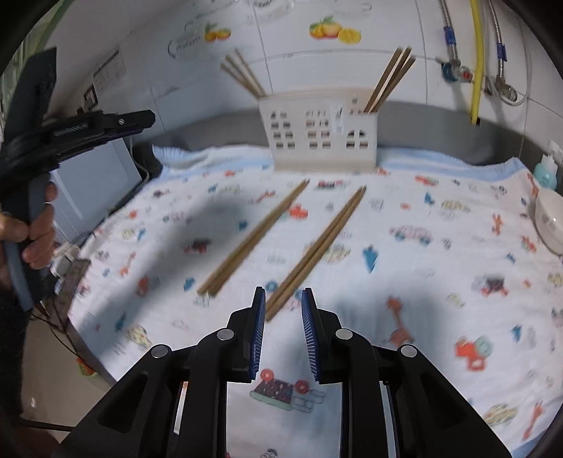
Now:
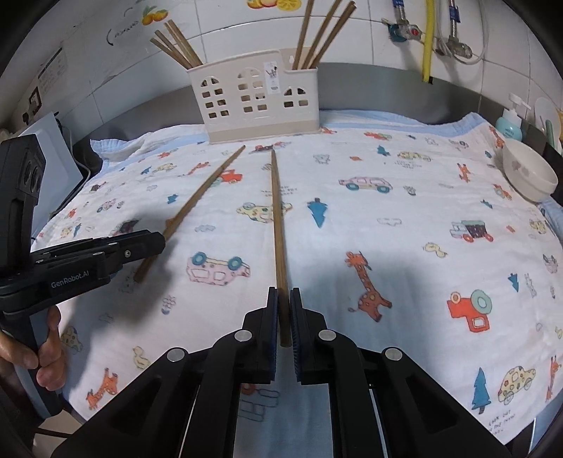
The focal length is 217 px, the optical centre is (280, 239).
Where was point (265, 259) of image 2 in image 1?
[326, 295]
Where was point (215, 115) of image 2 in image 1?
[282, 146]
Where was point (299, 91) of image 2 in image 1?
[361, 132]
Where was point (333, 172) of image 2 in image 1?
[385, 219]
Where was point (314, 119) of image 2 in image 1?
[372, 159]
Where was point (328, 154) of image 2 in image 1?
[382, 199]
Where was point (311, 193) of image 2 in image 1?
[366, 239]
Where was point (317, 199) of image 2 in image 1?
[370, 246]
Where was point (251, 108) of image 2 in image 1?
[316, 144]
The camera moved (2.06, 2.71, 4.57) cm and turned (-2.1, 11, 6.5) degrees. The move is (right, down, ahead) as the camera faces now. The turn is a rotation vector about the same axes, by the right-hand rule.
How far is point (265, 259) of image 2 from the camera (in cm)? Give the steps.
Same point in image 1: (326, 295)
Lens distortion: small
Without the rotation = (326, 295) rotated by (2.1, -11, -6.5) degrees = (289, 282)
Shift in x = 289 − 265 = 24 px
Pixels from centre = 289 − 280 = 9 px
Depth = (focal length × move right − pixels from centre × move ahead) ÷ shift = (217 × 2.06 − 9 × 4.57) ÷ 24 = (447.02 − 41.13) ÷ 24 = 405.89 ÷ 24 = 16.9 cm
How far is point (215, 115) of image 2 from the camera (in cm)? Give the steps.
Same point in image 1: (282, 146)
Lens distortion: too large to triangulate
Depth by eye ≈ 29.6 cm
